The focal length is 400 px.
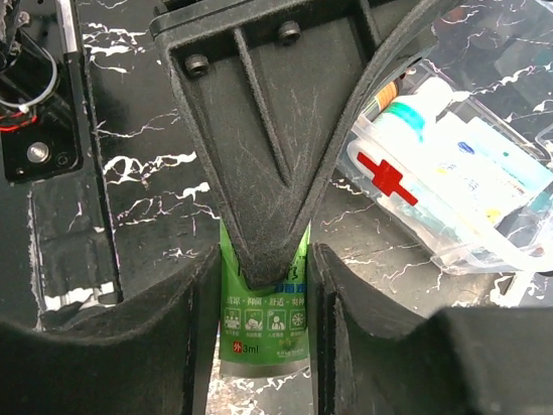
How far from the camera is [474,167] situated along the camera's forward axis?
1.031ft

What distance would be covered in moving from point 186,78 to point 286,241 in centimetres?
5.9

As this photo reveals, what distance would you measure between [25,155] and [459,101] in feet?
1.357

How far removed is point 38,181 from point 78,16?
0.179 metres

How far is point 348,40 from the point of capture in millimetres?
122

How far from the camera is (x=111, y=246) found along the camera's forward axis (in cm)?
35.8

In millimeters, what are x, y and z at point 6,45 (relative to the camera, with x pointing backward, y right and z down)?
(-292, -198, -119)

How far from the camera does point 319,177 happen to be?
12.4 centimetres

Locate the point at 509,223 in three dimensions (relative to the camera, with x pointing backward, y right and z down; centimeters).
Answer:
(-34.6, 20.8, 1.4)

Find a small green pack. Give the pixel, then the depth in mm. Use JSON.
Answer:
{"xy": [266, 327], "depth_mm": 129}

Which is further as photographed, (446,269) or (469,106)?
(469,106)

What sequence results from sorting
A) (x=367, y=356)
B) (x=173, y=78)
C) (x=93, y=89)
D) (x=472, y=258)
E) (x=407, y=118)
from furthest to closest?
(x=93, y=89), (x=407, y=118), (x=472, y=258), (x=173, y=78), (x=367, y=356)

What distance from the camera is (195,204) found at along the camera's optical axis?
36.1 centimetres

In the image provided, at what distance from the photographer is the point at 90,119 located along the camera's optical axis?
1.264ft

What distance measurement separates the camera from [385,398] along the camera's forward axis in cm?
5.4

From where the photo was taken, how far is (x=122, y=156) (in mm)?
374

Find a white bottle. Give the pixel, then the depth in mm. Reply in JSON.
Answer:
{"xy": [407, 126], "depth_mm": 321}

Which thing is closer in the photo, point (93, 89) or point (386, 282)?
point (386, 282)

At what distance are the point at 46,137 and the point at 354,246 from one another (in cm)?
30.3
